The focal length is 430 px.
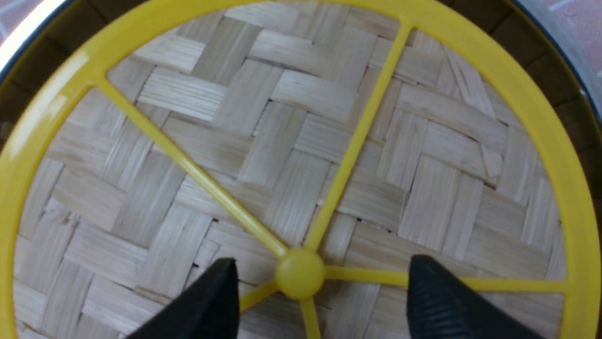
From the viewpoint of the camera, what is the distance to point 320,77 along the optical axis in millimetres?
141

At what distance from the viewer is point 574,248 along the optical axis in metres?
0.138

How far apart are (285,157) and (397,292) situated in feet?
0.174

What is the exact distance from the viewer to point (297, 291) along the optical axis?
0.119 m

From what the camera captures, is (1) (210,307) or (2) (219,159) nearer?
(1) (210,307)

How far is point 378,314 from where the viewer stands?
0.127 metres

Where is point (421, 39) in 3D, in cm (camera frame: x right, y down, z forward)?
(3.8, -4.7, 14.7)

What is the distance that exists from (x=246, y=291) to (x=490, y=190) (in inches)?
3.23

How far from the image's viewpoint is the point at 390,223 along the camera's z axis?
13.1 cm

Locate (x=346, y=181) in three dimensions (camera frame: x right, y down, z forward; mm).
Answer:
(11, 1, 132)

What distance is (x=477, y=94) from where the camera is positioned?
0.473 ft

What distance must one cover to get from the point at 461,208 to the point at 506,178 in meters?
0.020

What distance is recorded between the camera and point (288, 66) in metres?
0.142

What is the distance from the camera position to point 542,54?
0.538 ft

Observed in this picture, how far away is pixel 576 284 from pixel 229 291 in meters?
0.109

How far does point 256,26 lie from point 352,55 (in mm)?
35

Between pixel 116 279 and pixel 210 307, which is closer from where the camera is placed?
pixel 210 307

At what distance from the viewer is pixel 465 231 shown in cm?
13.2

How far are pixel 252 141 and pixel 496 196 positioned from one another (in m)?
0.080

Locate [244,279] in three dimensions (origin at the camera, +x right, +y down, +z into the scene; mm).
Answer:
(-19, 30, 125)
